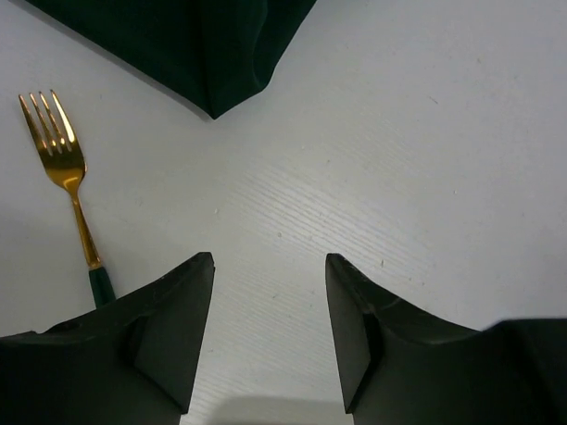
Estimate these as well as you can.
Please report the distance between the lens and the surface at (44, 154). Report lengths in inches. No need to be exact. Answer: 9 in
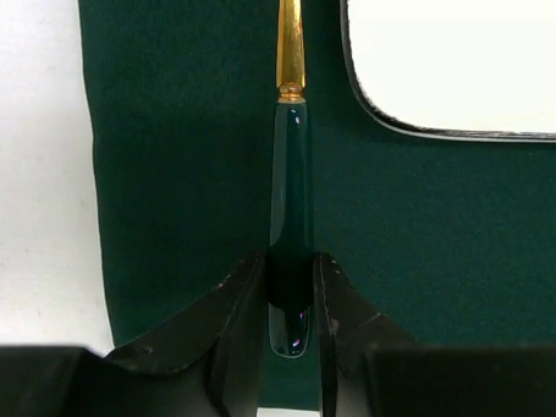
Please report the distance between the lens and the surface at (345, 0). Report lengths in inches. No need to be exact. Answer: 5 in
